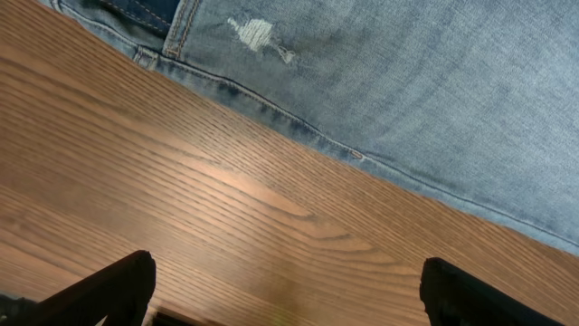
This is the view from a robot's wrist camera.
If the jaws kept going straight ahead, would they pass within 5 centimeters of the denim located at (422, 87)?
No
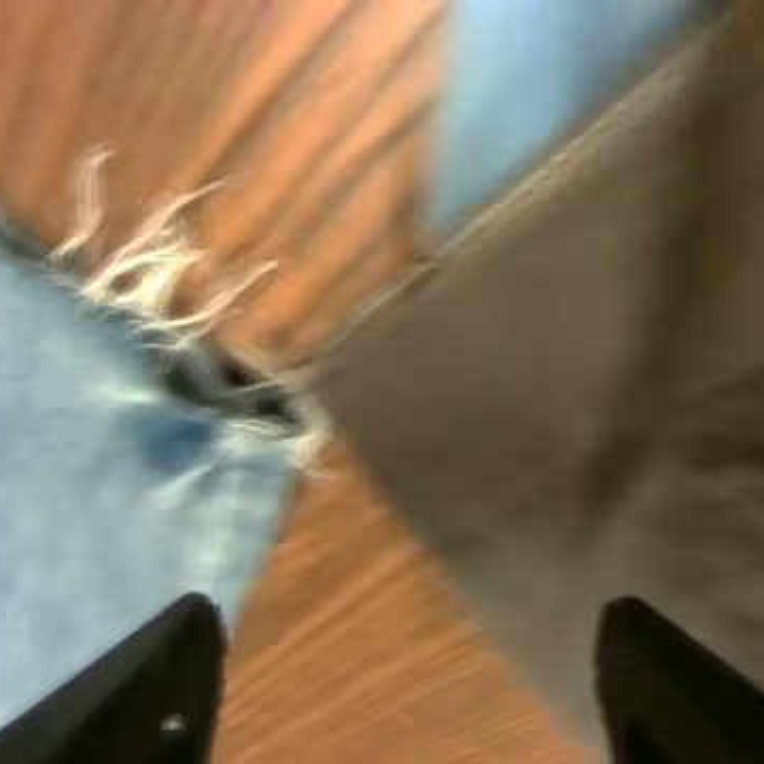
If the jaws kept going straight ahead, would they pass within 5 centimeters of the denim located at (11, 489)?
No
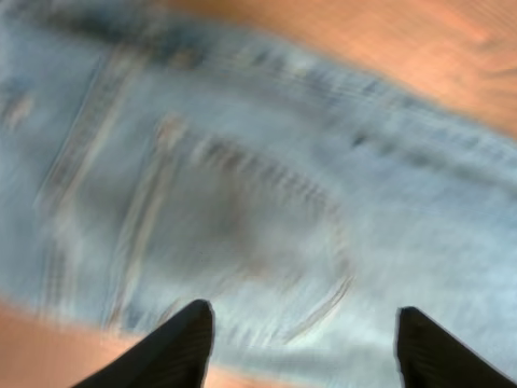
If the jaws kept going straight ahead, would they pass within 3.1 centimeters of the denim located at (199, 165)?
No
